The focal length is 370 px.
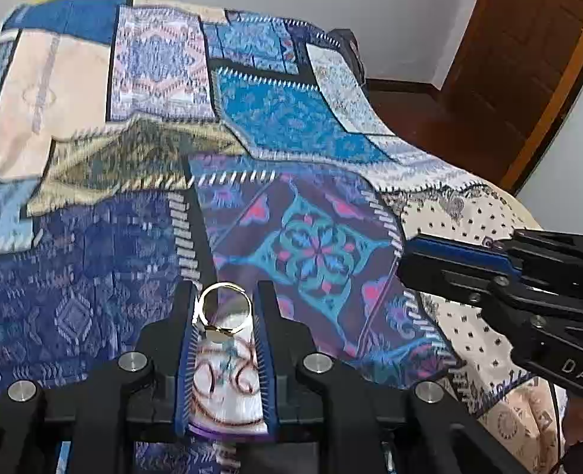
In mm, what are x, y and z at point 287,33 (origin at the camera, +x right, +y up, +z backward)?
(6, 438, -706)

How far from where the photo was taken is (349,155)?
1.770ft

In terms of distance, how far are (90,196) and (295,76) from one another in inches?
19.96

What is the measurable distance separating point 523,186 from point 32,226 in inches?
57.79

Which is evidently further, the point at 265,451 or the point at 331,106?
the point at 331,106

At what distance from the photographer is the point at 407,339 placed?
30.6 cm

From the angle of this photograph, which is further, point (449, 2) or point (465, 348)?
point (449, 2)

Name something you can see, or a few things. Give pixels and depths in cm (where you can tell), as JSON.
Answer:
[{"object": "patchwork bedspread", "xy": [131, 270], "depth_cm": 25.0}, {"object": "gold ring", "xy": [224, 307]}, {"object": "purple-rimmed jewelry dish", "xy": [230, 383], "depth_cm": 20.7}]

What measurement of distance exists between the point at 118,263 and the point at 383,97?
200.3 centimetres

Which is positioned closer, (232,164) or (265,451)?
(265,451)

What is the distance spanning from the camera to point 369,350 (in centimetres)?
28.6

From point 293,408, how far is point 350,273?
0.249 metres

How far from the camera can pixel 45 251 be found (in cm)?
25.0

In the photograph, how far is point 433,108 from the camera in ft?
6.829

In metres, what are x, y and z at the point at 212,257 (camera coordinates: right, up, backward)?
(-0.061, -0.016, -0.278)

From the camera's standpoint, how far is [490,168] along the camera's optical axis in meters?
1.841

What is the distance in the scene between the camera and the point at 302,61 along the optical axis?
69.7cm

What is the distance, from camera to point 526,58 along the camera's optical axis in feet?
4.829
